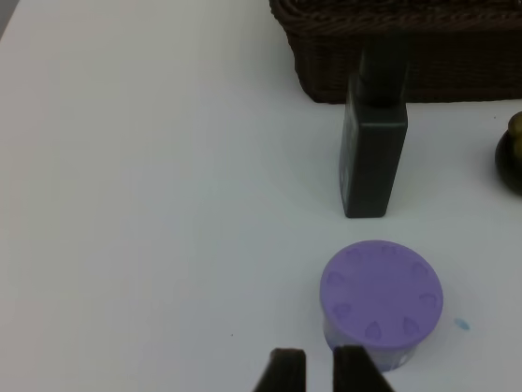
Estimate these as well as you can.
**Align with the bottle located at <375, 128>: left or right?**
right

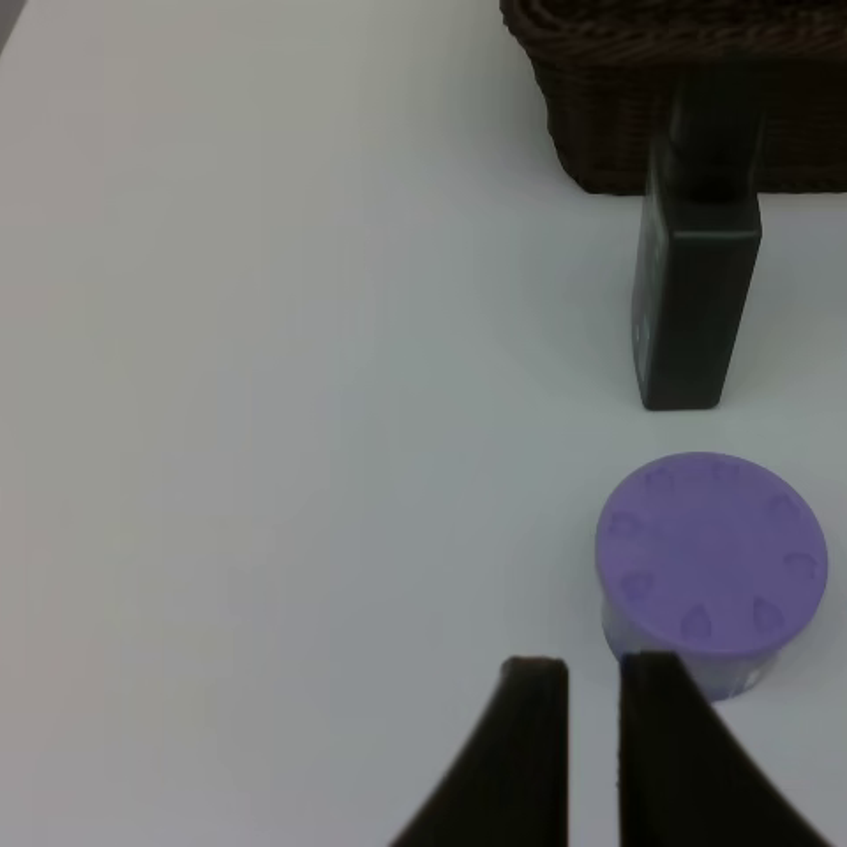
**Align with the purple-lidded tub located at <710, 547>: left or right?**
right

